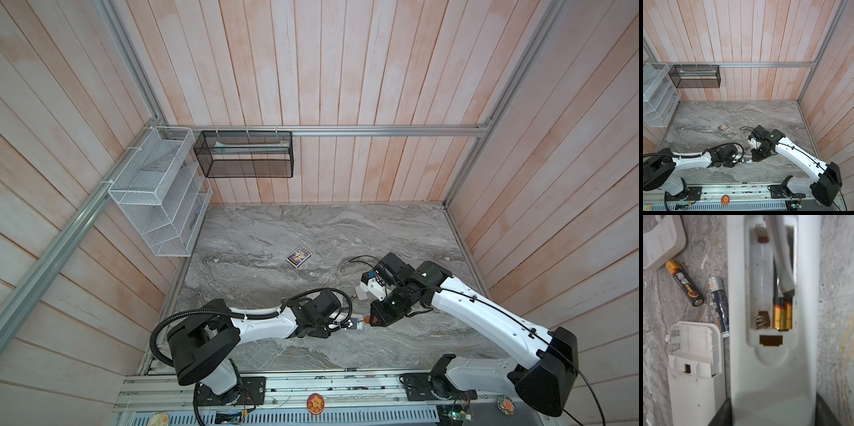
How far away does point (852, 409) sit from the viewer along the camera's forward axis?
3.12 inches

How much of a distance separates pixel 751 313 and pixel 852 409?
7.8 cm

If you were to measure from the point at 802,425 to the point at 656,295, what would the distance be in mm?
169

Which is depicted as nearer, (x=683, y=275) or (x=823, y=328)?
(x=823, y=328)

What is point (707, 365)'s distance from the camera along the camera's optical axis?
0.387 ft

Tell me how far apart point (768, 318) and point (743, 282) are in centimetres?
2.2

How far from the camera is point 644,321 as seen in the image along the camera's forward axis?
18.6 cm

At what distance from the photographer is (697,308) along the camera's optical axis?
5.50 inches

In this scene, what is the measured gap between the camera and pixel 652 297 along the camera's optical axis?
0.569ft

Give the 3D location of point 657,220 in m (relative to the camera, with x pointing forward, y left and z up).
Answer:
(0.151, 0.081, 0.085)

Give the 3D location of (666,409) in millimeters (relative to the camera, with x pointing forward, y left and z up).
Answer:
(184, 89, -93)

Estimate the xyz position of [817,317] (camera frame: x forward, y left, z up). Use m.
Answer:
(0.072, -0.035, 0.001)

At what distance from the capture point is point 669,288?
15.6 cm

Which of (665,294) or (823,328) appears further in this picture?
(665,294)

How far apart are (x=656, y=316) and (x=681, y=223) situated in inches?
3.53

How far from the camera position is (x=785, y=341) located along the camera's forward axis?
0.245 feet

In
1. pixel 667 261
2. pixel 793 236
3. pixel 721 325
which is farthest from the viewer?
pixel 667 261

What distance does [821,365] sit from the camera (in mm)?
86

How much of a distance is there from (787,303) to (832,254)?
0.038 metres

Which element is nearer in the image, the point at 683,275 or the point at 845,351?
the point at 845,351

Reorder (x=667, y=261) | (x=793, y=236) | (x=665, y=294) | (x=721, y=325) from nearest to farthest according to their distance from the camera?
(x=793, y=236) → (x=721, y=325) → (x=667, y=261) → (x=665, y=294)

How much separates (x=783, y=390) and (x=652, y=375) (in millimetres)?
172

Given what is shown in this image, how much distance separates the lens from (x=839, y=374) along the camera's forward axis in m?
0.081
